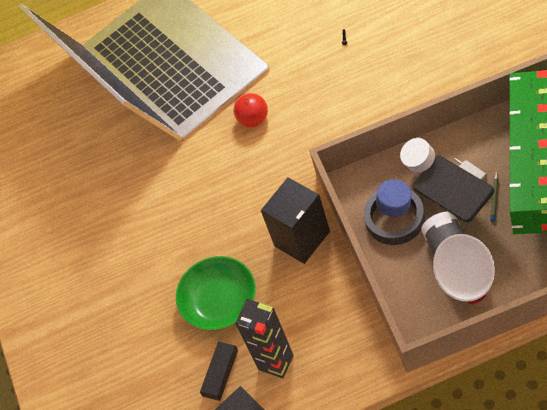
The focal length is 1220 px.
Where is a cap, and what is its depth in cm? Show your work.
Pixel: (417, 155)
Edges: (405, 143), (429, 167)
Size in pixels = sqrt((429 - 405)^2 + (167 - 143)^2) = 34 px
Real size ≈ 5.7 cm
Distance = focal length * real size / size in pixels = 1220 * 5.7 / 34 = 204.5 cm
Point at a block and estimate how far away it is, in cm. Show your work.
Pixel: (219, 371)
Edges: (209, 397), (228, 344)
Size in pixels = sqrt((228 - 209)^2 + (397 - 344)^2) = 56 px
Real size ≈ 9.0 cm
Distance = focal length * real size / size in pixels = 1220 * 9.0 / 56 = 196.1 cm
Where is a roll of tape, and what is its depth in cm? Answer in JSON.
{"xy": [395, 236], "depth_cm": 196.6}
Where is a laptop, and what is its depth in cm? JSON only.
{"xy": [165, 62], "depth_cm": 225.5}
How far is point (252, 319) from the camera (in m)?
1.77
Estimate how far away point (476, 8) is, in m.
2.20
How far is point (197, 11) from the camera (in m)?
2.31
